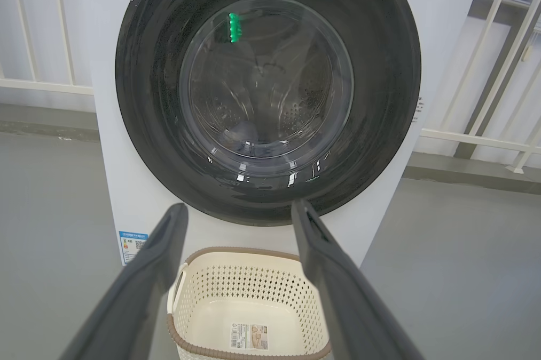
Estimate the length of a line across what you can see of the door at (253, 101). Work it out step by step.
Physical size ≈ 47.1 cm
Edge pixels: (118, 101), (417, 101)
Apparent size = 417 - 118 = 299 px
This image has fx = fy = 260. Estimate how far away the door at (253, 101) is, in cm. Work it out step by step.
Distance = focal length × physical size / apparent size = 260 × 47.1 / 299 = 41.0 cm
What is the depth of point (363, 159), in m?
0.450
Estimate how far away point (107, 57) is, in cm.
41.2
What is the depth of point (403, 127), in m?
0.418
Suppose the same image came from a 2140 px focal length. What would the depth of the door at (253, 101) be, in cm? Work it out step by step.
Distance = focal length × physical size / apparent size = 2140 × 47.1 / 299 = 337.1 cm
